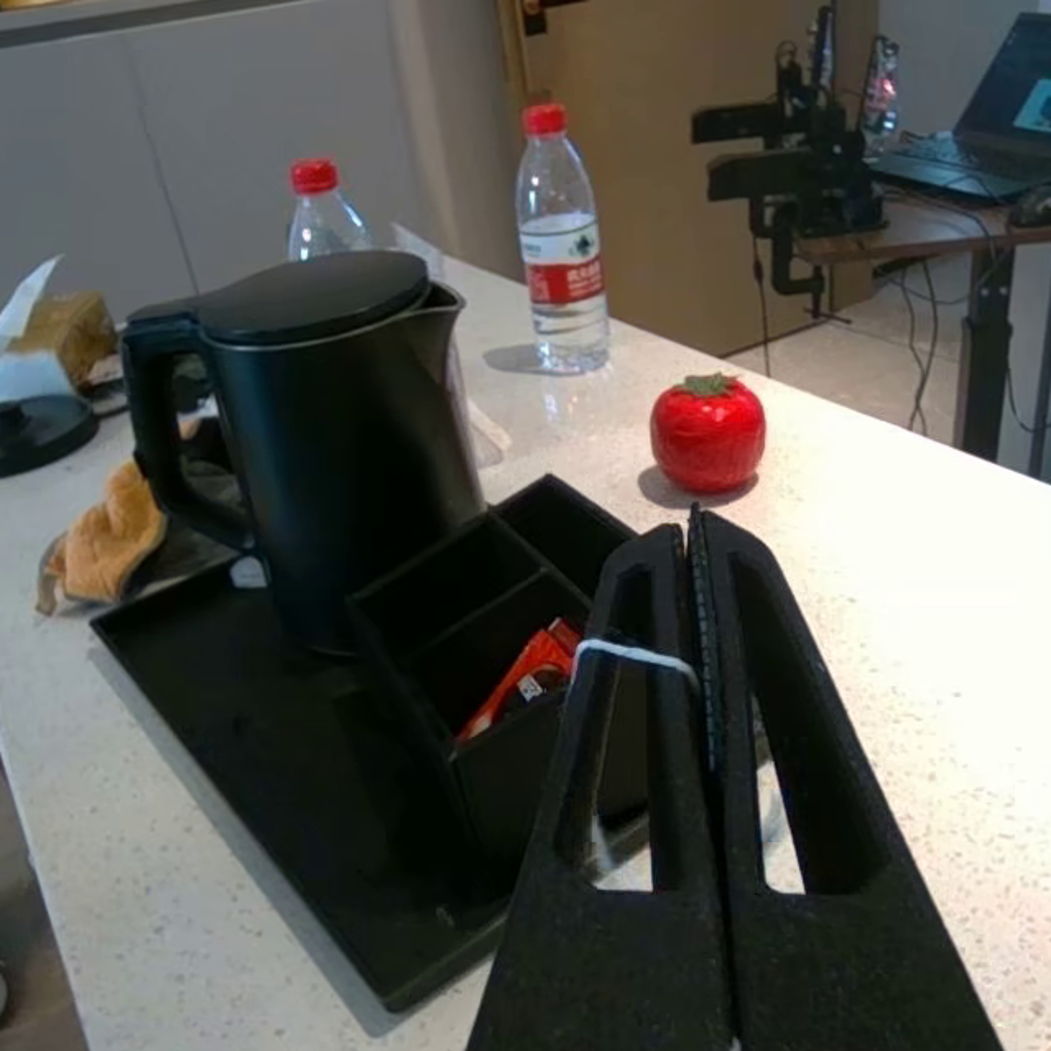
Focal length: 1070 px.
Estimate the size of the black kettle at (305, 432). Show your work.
Physical size ~ 20.9 cm
Endpoints: (283, 265), (336, 651)
Apparent size = sqrt((336 - 283)**2 + (651 - 265)**2) = 390 px
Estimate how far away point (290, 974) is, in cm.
42.3
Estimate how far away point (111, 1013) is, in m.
0.419
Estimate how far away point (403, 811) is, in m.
0.488
